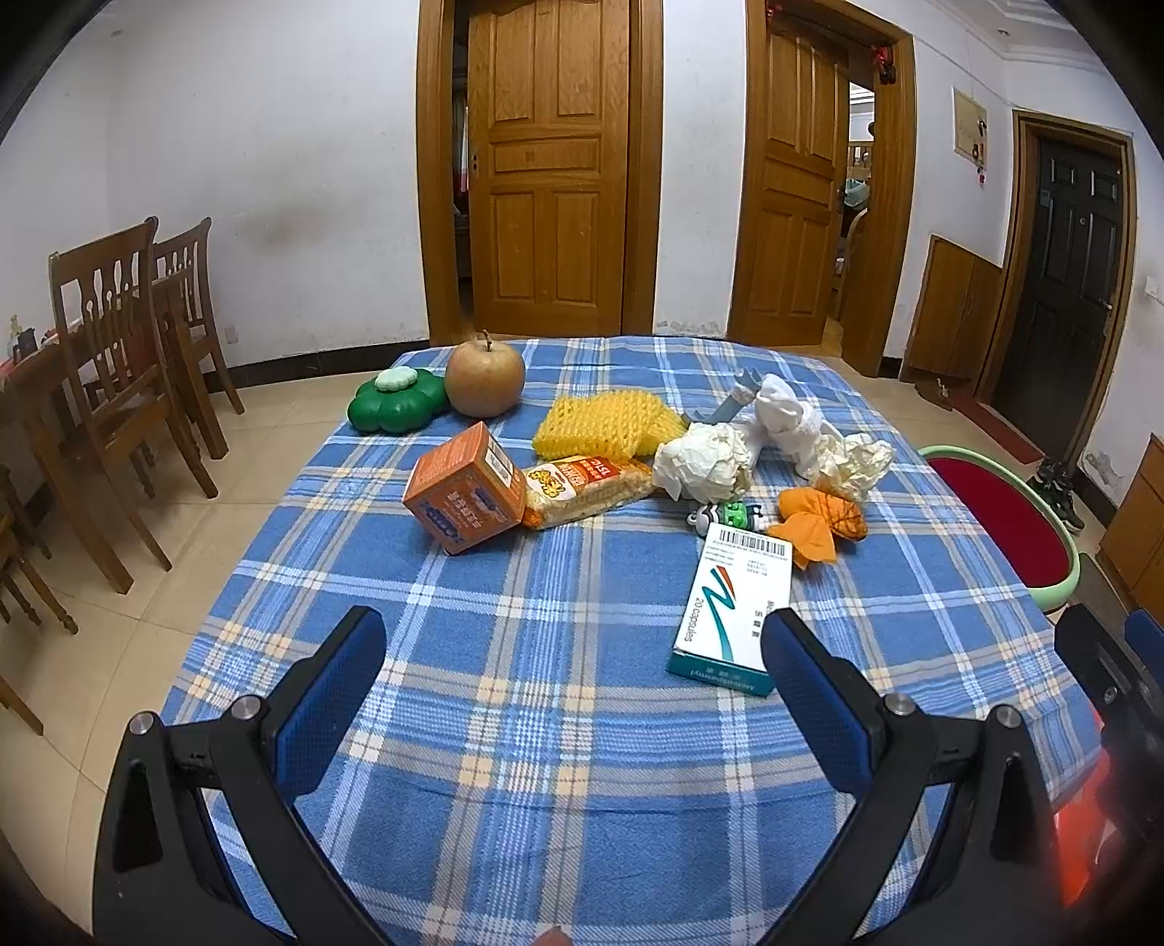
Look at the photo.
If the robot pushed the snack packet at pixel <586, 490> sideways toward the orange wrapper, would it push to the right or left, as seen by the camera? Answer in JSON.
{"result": "right"}
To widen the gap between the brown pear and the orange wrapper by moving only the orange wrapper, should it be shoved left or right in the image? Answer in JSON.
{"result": "right"}
